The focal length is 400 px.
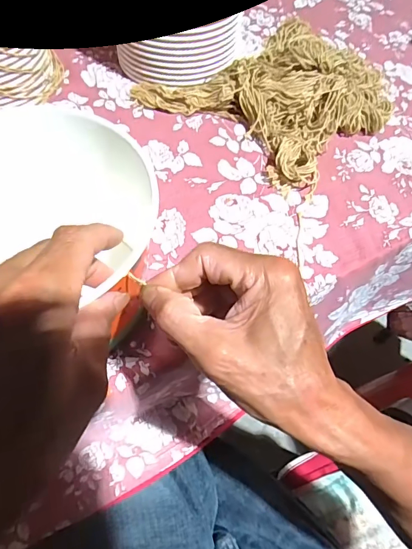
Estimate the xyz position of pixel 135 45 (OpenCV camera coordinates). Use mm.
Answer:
(-94, -305, 533)

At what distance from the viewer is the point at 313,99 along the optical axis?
0.47 metres

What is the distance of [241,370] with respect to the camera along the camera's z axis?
0.684ft

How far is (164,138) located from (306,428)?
1.227 ft

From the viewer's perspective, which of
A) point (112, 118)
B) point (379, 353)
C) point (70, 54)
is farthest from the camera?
point (379, 353)

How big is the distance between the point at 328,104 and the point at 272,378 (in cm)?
37.2

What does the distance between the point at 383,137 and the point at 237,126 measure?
0.589 ft

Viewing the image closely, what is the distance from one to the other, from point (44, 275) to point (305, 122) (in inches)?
15.66

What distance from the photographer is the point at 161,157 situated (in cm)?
46.2

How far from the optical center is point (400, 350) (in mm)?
1174

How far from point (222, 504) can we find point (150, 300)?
33.2 cm

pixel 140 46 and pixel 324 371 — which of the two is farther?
pixel 140 46

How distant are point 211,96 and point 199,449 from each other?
0.41 metres

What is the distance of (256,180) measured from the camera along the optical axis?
44.9 centimetres

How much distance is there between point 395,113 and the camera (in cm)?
51.4

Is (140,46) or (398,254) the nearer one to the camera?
(398,254)

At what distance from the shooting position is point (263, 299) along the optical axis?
21.5cm

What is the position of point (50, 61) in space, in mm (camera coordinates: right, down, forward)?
(-200, -274, 516)

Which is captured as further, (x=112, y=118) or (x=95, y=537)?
(x=112, y=118)

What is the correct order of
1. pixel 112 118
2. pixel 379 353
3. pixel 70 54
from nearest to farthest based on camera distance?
pixel 112 118
pixel 70 54
pixel 379 353

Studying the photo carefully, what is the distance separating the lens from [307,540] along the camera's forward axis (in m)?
0.42

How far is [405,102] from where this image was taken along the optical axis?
53.0 cm

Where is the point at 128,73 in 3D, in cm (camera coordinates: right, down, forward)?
(-10.4, -27.0, 53.8)
